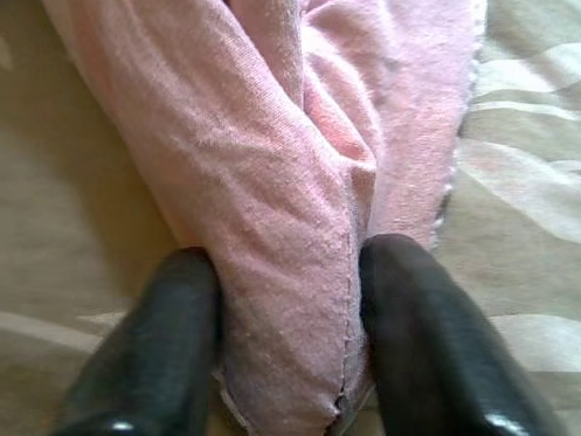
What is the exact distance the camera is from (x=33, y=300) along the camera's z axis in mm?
95

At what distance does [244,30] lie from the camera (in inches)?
3.61

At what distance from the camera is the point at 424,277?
0.08m

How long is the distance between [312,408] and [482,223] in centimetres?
5.4

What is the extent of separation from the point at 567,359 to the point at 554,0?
3.78 inches

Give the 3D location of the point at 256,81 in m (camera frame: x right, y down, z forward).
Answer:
(-0.007, -0.026, 0.088)

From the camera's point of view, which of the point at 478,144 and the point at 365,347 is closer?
the point at 365,347

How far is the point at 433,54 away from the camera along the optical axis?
5.07 inches

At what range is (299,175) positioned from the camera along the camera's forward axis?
8.6 centimetres

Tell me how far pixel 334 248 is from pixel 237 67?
3.8 cm

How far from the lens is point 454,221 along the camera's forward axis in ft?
0.35

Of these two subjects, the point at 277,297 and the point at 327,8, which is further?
the point at 327,8

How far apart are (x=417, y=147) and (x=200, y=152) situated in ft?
0.19

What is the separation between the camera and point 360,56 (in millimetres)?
118

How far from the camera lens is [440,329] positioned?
0.07 meters

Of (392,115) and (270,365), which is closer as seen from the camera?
(270,365)

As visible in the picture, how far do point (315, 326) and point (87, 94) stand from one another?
0.07 meters

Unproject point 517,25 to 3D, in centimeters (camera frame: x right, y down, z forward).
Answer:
(5.9, -5.0, 12.7)

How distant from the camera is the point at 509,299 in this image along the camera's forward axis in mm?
98

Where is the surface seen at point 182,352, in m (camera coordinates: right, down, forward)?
(-0.016, 0.019, 0.066)

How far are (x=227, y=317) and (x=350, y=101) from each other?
0.06 metres
